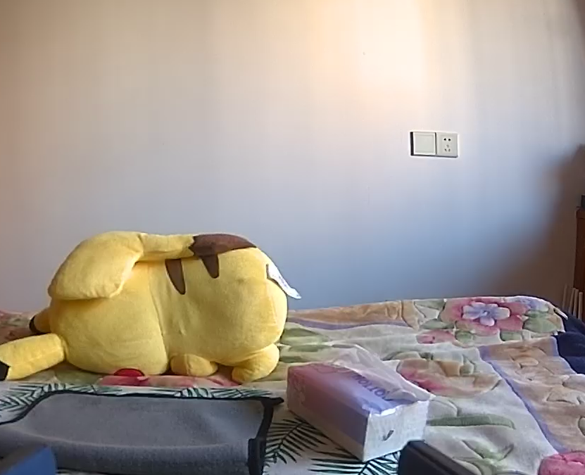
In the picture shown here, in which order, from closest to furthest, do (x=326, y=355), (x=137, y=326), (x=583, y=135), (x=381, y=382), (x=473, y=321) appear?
(x=381, y=382), (x=137, y=326), (x=326, y=355), (x=473, y=321), (x=583, y=135)

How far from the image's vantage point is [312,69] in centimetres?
168.9

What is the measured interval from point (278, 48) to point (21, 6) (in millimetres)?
989

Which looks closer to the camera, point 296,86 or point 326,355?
point 326,355

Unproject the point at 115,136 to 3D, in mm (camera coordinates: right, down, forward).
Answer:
(-600, -366, 1713)

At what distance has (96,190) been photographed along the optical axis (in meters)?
1.732

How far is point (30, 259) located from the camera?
5.765 ft

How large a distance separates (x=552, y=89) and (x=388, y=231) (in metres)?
0.825

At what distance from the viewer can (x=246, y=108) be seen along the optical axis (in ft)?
5.589

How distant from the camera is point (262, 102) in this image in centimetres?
170.2

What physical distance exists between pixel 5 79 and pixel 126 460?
175.6cm

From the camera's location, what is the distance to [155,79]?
169.4 cm

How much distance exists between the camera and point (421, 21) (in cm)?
166.5

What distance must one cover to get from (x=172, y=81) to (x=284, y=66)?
14.97 inches

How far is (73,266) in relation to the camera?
0.714 metres

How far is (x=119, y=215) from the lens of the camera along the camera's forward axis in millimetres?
1742

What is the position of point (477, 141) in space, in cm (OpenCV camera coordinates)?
(63.5, -34.5, 169.7)

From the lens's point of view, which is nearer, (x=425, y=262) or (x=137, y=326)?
(x=137, y=326)

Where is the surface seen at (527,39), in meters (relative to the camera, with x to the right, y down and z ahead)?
(0.854, -0.740, 1.655)

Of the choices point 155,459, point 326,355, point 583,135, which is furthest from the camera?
point 583,135

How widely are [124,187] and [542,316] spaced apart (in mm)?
1368

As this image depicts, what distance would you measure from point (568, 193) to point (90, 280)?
5.391ft

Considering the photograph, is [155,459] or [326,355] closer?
[155,459]
